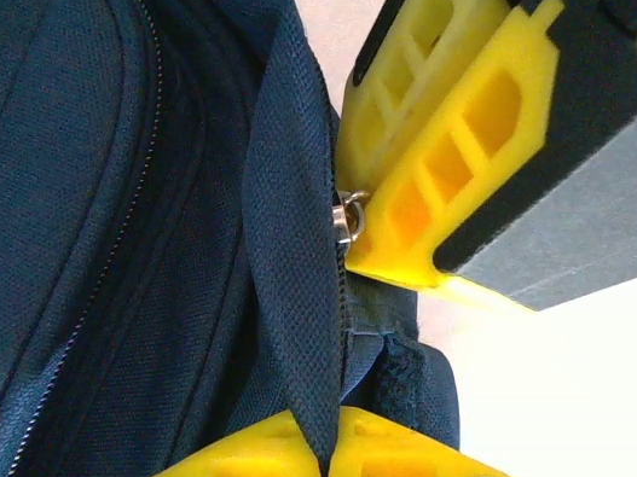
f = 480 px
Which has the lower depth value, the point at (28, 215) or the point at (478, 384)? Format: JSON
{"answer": "point at (28, 215)"}

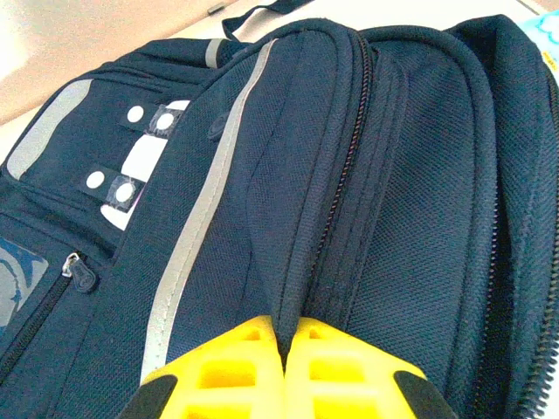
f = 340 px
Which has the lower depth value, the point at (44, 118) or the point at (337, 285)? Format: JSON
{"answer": "point at (337, 285)"}

